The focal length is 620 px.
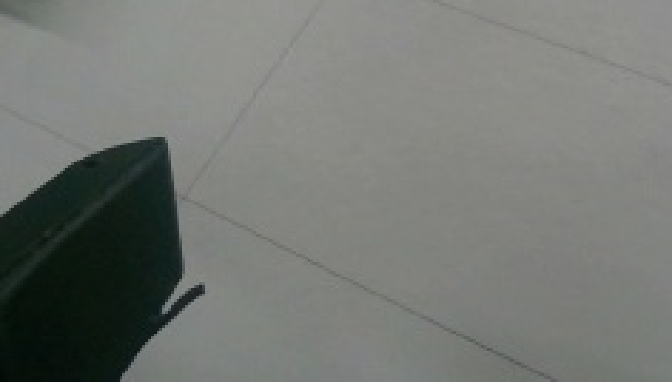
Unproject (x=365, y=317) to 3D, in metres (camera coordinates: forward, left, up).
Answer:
(0.161, -0.008, -0.032)

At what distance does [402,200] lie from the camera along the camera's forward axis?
0.171 metres

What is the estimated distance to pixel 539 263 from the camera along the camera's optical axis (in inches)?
6.21

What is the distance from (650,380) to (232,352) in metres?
0.102

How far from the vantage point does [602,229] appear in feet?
0.520

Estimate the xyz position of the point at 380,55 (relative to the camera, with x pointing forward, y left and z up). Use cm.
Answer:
(19.1, -1.4, 4.2)

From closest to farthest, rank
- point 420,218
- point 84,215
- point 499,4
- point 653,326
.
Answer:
1. point 84,215
2. point 653,326
3. point 420,218
4. point 499,4

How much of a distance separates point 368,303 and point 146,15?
0.123m

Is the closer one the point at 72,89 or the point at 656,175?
the point at 656,175

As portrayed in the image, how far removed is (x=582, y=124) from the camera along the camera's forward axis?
0.560ft

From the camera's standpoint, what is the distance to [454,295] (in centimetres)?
15.9

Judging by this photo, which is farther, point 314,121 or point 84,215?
point 314,121

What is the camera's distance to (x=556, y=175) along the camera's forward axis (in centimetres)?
16.6

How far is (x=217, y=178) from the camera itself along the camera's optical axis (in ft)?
0.601

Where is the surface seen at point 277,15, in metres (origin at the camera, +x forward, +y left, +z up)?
(0.203, 0.019, 0.058)

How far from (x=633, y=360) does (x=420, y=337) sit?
0.170 ft

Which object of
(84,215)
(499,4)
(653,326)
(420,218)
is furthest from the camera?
(499,4)

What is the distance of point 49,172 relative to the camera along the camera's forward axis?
0.193 m

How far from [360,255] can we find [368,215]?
1.1 centimetres

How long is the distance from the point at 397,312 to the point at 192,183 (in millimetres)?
69

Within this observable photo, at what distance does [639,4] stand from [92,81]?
0.176 metres

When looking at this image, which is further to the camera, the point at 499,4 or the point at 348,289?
the point at 499,4

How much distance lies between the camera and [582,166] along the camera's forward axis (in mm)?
166
